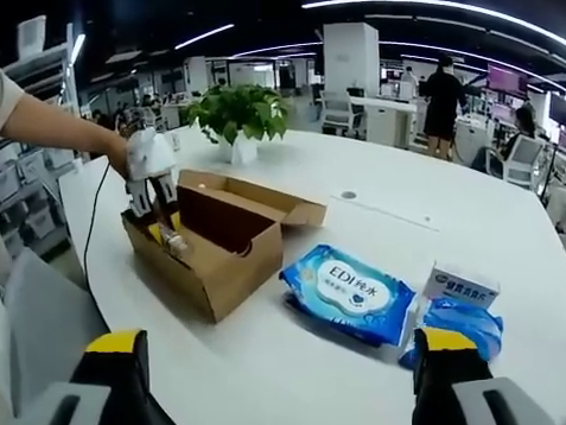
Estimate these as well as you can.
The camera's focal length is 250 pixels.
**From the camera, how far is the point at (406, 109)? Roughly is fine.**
107 inches

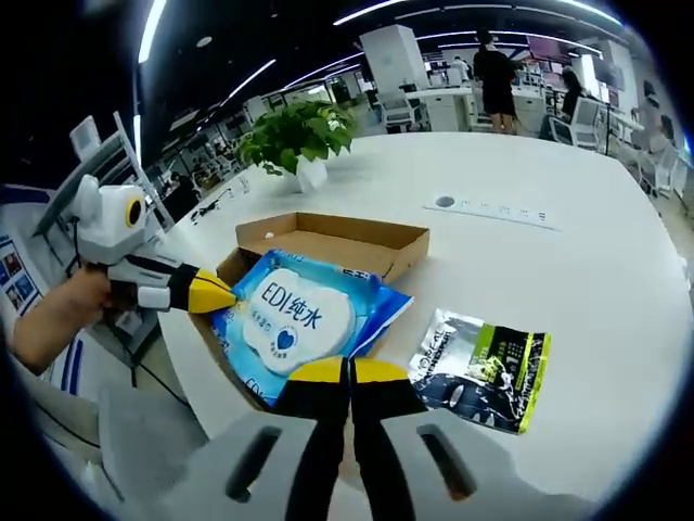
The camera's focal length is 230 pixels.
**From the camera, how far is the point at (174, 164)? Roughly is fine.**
184 inches

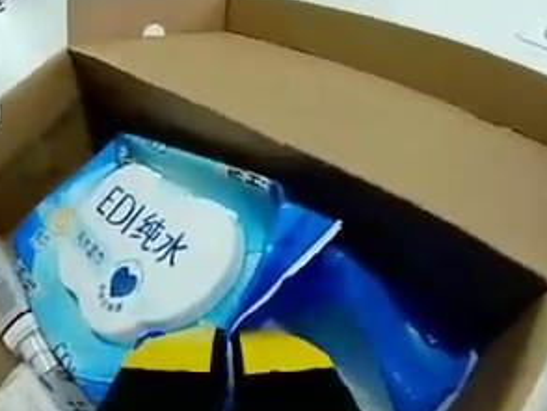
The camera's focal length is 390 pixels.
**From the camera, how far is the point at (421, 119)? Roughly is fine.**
7 inches

